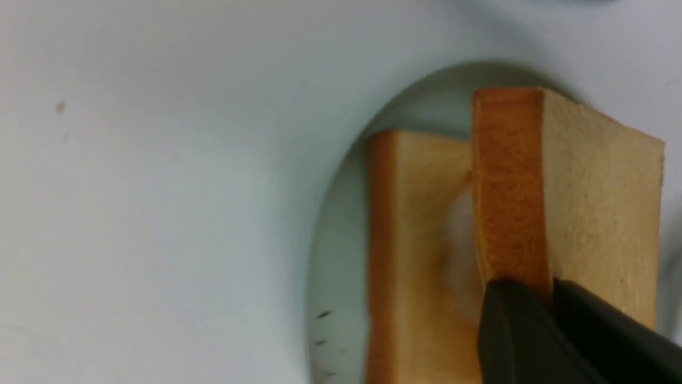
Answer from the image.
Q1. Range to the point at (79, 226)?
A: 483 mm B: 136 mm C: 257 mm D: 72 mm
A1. B

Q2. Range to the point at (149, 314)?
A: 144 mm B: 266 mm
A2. A

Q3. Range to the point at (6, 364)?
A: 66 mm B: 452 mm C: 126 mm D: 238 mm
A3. C

